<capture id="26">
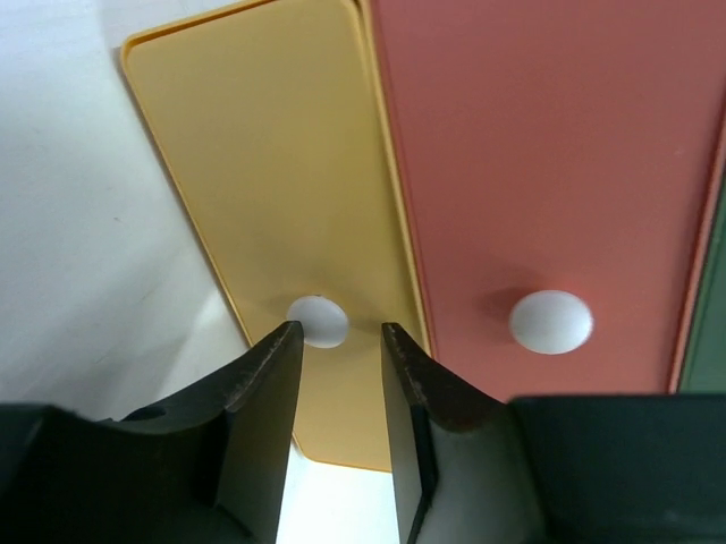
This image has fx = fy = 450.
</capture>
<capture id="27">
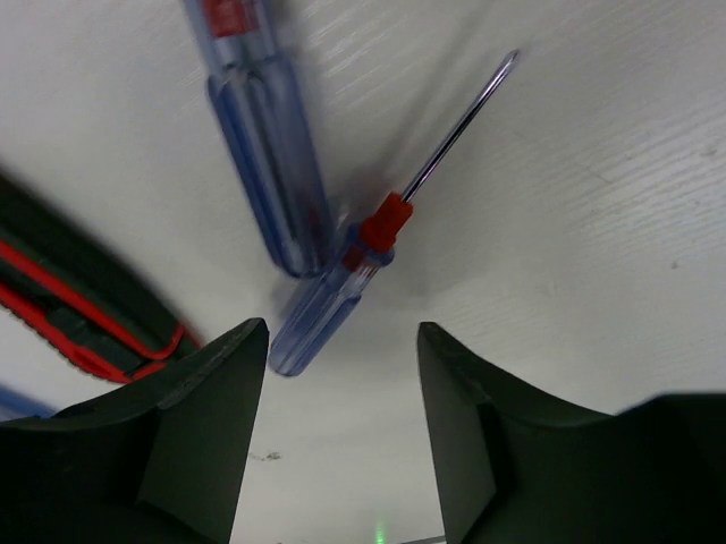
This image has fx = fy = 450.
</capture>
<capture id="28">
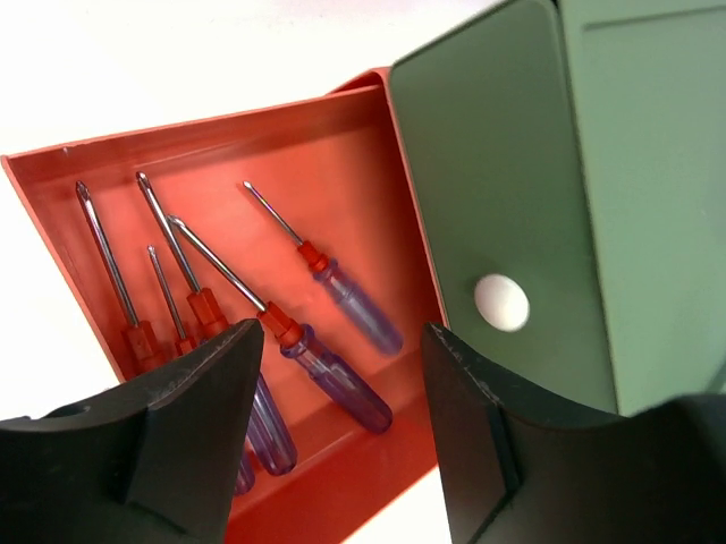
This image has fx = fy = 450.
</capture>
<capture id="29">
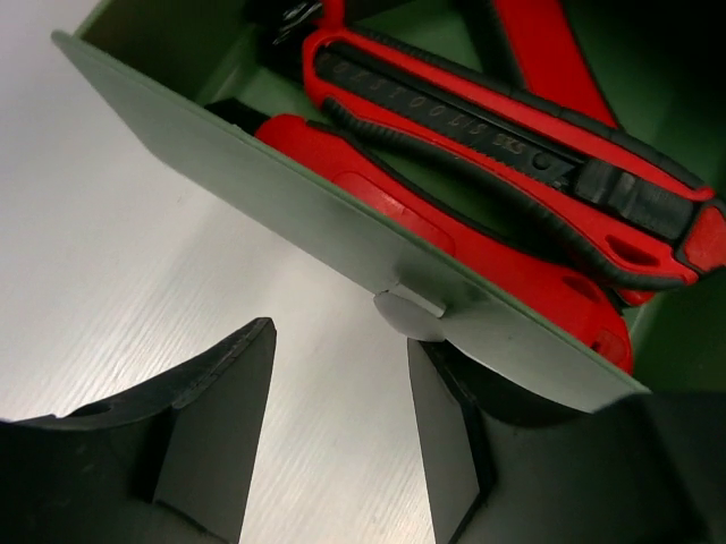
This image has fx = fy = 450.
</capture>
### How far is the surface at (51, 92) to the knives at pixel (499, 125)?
27.9 cm

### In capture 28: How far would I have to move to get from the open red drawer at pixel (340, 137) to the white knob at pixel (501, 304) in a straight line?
13.4 cm

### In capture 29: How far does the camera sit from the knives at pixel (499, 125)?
12.8 cm

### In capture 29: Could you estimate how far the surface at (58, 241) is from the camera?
25.9 cm

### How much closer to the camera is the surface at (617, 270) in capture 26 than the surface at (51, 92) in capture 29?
15.3 cm

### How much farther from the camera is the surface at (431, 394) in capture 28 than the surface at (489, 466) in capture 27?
6.7 cm

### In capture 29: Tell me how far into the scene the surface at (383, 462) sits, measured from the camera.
28.2 cm

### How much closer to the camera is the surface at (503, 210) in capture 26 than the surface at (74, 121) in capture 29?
15.4 cm

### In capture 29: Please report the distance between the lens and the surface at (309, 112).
14.8 cm

